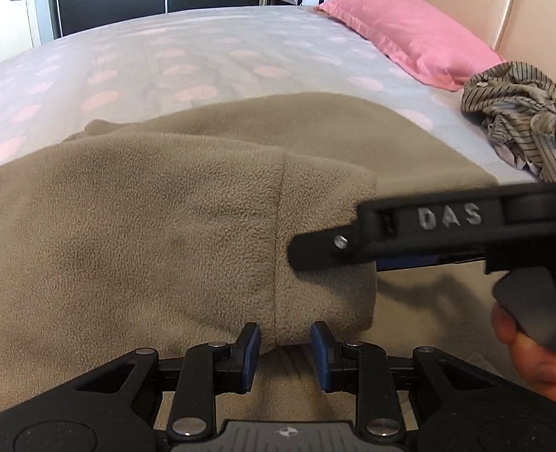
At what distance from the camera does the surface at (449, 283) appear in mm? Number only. 262
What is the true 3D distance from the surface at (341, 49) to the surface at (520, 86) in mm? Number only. 498
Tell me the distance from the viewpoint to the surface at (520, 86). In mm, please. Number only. 438
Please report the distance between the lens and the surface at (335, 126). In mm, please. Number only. 308
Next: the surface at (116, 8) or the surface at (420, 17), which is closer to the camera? surface at (420, 17)
